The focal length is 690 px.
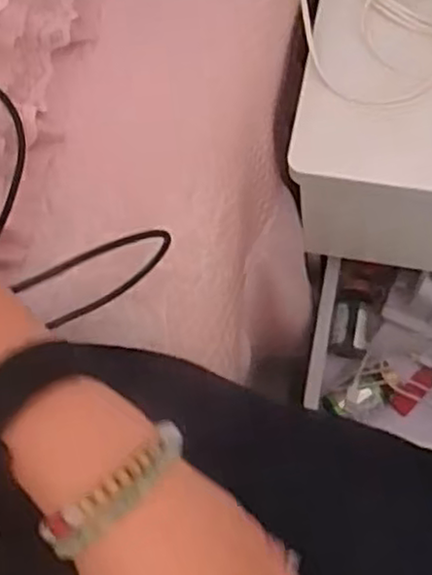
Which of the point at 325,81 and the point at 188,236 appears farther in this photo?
the point at 325,81

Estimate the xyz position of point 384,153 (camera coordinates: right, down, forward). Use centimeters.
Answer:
(14.1, -11.1, 55.8)

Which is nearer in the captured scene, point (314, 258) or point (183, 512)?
point (183, 512)

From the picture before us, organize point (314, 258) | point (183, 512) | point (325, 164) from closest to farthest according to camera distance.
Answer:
point (183, 512) < point (325, 164) < point (314, 258)

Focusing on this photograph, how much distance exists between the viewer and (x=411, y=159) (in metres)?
0.55

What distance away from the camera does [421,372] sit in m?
0.83

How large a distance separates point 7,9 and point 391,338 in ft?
1.88

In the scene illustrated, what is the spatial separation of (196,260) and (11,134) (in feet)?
0.51

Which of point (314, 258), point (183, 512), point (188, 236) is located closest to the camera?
point (183, 512)

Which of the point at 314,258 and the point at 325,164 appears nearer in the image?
the point at 325,164

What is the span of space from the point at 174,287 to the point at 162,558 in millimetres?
240

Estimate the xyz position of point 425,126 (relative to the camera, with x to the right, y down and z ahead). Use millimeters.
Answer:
(178, -136, 563)

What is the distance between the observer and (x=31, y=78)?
1.663 feet

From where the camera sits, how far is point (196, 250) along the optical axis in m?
0.50

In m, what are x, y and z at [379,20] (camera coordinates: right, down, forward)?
(0.149, -0.243, 0.598)

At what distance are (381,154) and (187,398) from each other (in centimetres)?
25.2

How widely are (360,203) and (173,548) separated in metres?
0.39

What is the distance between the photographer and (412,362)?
83.1 centimetres

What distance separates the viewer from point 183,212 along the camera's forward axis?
0.50 metres

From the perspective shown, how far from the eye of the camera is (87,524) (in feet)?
0.84

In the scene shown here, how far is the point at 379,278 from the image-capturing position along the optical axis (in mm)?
824

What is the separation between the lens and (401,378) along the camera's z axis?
0.82 metres
